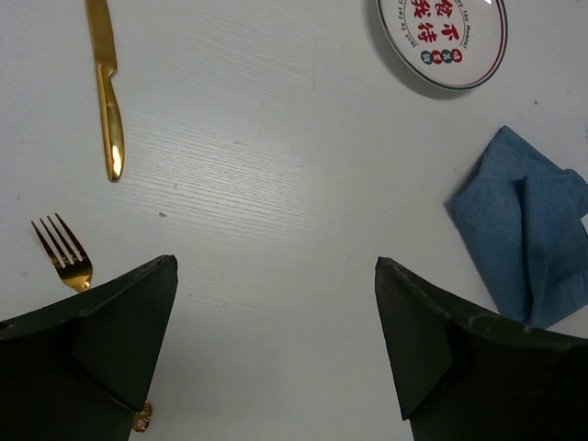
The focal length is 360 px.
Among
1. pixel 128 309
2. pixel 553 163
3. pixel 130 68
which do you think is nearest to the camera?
pixel 128 309

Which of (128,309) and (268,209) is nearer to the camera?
(128,309)

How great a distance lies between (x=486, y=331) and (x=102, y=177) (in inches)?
12.86

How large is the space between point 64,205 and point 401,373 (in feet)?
1.005

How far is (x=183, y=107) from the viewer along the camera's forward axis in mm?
346

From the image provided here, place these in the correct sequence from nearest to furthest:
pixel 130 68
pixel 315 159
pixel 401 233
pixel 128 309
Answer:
pixel 128 309, pixel 130 68, pixel 315 159, pixel 401 233

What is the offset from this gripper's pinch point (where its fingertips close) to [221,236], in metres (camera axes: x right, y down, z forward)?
(-0.058, -0.005, 0.201)

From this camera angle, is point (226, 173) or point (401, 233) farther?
point (401, 233)

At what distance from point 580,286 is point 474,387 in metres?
0.576

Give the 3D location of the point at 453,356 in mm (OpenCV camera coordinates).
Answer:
(36, 29, 78)

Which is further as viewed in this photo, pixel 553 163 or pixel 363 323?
pixel 553 163

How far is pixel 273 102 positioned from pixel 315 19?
113 mm

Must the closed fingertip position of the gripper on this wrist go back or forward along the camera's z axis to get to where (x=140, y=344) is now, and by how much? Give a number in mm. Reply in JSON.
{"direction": "back", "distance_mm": 35}

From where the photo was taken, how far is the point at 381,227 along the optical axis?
40.7 centimetres

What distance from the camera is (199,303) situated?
34.0cm

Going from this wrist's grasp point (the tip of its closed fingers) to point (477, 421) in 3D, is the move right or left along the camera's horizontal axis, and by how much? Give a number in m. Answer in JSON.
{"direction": "right", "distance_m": 0.044}

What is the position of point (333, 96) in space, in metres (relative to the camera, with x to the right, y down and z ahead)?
(0.051, -0.141, 0.399)

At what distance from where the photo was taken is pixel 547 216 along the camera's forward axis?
1.466 ft

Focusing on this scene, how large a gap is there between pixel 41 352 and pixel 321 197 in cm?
33.1

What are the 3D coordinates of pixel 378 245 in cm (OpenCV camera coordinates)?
(10.3, 2.4, 40.5)

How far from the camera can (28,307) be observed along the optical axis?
29.6 centimetres

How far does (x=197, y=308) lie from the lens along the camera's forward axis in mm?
339

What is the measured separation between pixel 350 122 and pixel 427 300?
33.8cm

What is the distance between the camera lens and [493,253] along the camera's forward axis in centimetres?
44.3

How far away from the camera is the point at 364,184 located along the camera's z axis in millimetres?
404

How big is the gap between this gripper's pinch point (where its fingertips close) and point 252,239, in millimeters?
211

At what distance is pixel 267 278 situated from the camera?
0.362m
